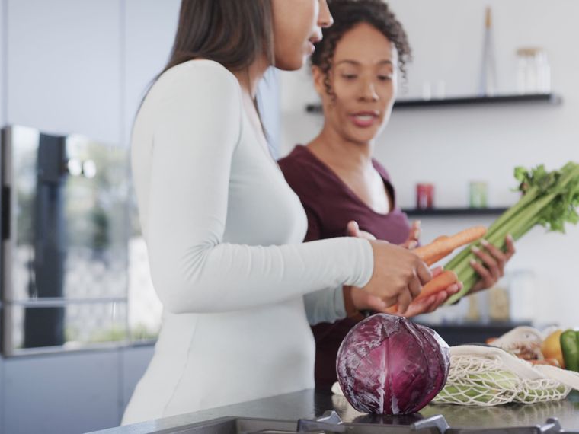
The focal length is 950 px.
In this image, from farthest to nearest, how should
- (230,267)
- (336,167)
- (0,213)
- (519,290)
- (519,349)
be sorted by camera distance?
(519,290) > (0,213) > (336,167) > (519,349) > (230,267)

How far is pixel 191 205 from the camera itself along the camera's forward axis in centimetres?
118

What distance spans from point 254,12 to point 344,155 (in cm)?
87

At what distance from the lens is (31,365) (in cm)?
307

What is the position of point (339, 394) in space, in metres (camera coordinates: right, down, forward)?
(0.07, 0.25, 1.32)

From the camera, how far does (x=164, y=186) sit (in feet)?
3.89

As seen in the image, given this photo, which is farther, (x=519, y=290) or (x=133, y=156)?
(x=519, y=290)

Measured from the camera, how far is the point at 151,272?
3.99 feet

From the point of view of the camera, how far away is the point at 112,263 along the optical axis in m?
3.46

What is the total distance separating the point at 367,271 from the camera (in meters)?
1.29

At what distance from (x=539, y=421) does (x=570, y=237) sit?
11.2ft

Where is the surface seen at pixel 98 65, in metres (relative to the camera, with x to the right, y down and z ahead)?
(-0.69, -0.55, 3.44)

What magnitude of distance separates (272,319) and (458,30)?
11.5 ft

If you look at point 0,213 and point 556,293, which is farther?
point 556,293

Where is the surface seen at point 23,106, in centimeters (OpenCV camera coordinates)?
(-86, -35, 307)

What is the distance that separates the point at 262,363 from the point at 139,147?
0.36 meters

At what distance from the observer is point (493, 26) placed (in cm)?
454

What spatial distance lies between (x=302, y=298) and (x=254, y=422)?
52 centimetres

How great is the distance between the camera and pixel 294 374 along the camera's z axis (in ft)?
4.64

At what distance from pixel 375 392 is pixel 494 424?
0.14 m

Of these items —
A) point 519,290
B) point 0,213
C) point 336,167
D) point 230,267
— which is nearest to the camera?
point 230,267

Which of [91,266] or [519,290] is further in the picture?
[519,290]

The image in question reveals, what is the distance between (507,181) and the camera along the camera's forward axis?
4503mm
